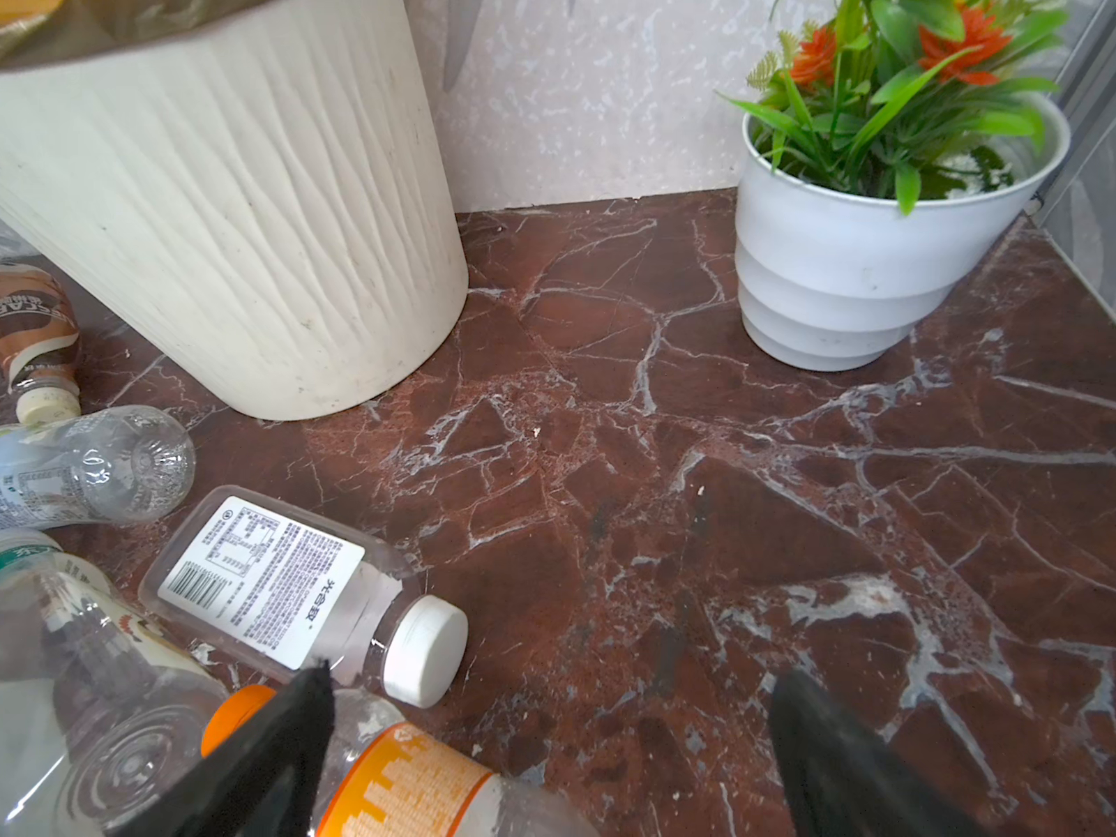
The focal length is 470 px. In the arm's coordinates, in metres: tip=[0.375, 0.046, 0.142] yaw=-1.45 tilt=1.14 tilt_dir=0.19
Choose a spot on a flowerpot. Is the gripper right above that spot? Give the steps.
Flowerpot: pixel (848, 268)
Spot straight below the gripper: (590, 758)
Gap right in the image ≈ 0.137 m
Gap up in the image ≈ 0.165 m
Image right, in the arm's axes = (cos(yaw), sin(yaw)) = (cos(-1.45), sin(-1.45)) = (0.121, -0.993)
Image up, in the arm's axes = (-sin(yaw), cos(yaw)) = (0.993, 0.121)
Move = gap right * image right + gap up * image up = 0.137 * (0.121, -0.993) + 0.165 * (0.993, 0.121) = (0.180, -0.116) m
New position = tip + move = (0.375, 0.046) + (0.180, -0.116) = (0.555, -0.070) m
Distance to move = sqrt(0.180^2 + (-0.116)^2) = 0.214 m
Lined up (within 0.02 m)? 0.214 >= 0.02, so no
